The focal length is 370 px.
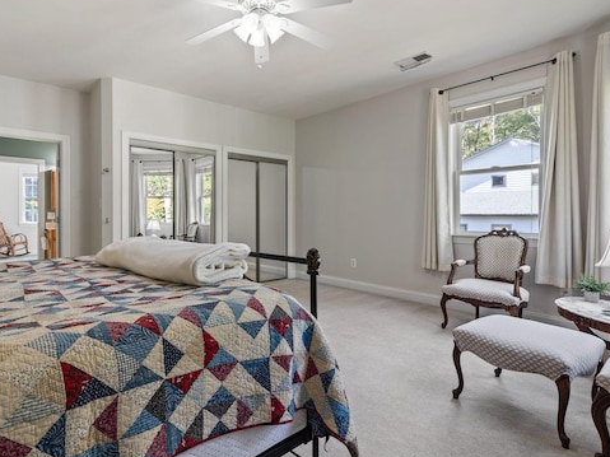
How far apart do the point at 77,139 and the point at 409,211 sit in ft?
13.5

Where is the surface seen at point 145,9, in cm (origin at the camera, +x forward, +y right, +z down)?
(256, -119, -163)

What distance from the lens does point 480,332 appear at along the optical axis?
7.02 feet

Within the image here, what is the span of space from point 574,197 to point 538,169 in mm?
506

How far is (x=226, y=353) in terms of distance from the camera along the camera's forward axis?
1.06m

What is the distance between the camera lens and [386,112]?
4707 mm

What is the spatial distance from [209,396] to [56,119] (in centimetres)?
434

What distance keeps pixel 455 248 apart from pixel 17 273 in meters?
4.00

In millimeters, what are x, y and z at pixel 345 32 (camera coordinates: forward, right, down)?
(3048, 334, -1654)

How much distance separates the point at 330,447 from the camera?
68.5 inches

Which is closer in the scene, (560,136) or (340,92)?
(560,136)

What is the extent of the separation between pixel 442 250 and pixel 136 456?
150 inches

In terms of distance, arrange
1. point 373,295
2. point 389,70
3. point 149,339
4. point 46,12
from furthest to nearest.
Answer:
1. point 373,295
2. point 389,70
3. point 46,12
4. point 149,339

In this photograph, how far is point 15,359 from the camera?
28.6 inches

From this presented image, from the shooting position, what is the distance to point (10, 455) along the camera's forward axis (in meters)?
0.69

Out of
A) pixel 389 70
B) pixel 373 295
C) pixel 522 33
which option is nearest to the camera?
pixel 522 33

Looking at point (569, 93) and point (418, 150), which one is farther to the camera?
point (418, 150)

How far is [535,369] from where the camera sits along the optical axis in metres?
1.90

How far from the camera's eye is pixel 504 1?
8.89 ft

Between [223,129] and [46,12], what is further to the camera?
[223,129]

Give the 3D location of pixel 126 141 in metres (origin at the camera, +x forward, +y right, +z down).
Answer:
(3.91, -2.00, -0.97)

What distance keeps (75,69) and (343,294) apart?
398 cm

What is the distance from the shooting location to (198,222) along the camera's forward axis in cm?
491
